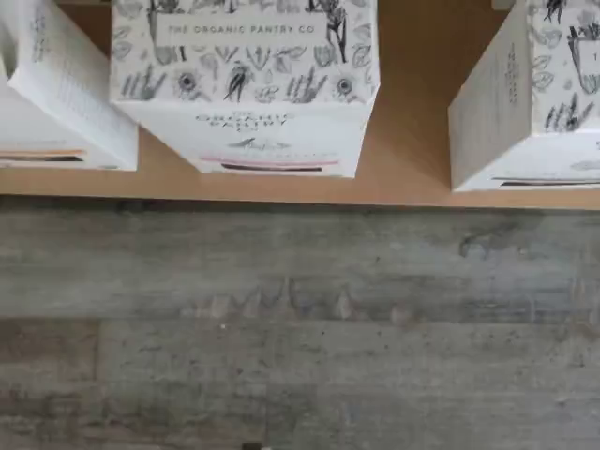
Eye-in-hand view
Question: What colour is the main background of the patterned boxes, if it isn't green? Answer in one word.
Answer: White

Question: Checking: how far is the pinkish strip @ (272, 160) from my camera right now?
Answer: Around 36.4 cm.

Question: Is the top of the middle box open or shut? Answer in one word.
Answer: Shut

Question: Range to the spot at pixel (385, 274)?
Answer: Around 49.6 cm.

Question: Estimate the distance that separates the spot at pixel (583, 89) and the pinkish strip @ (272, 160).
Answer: Around 18.6 cm.

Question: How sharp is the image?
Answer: The image is somewhat soft and blurry, so the smaller print is hard to read.

